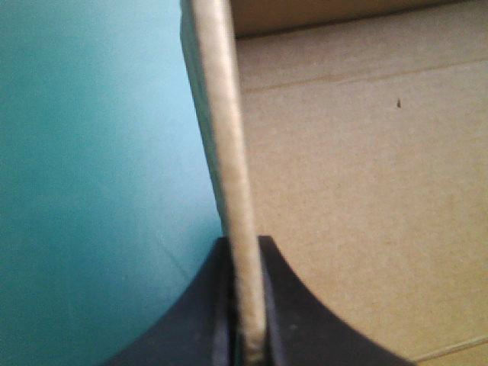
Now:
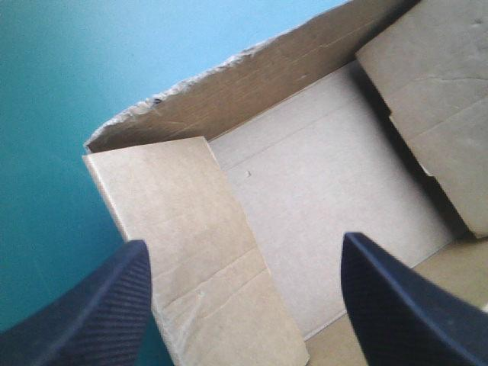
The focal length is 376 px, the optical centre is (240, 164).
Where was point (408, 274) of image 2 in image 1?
on the gripper
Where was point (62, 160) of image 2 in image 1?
[113, 208]
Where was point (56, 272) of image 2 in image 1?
[75, 325]
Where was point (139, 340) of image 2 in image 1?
on the gripper
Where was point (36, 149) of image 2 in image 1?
[91, 192]
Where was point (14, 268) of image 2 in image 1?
[34, 311]
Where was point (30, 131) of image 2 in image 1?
[92, 173]
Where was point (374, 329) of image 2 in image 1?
on the gripper
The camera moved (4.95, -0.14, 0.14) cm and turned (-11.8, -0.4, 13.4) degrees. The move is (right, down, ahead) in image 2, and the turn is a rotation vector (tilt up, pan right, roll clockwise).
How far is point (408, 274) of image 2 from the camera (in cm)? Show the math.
Match in image 1: it moves with the camera, so can't triangulate
Depth ≈ 8.9 cm
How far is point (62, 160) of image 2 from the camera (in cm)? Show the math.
Match in image 1: (113, 208)
Lens distortion: small
Corrected for the turn = (113, 208) rotated by (11.8, 0.4, -13.4) degrees = (122, 159)
Disparity in x = 122 − 62 = 60 px
Pixels from centre = 122 − 240 = -118 px
Depth = (focal length × move right − pixels from centre × move ahead) ÷ disparity = (376 × 4.95 − (-118) × 0.14) ÷ 60 = (1861.2 − (-16.52)) ÷ 60 = 1877.72 ÷ 60 = 31.3 cm
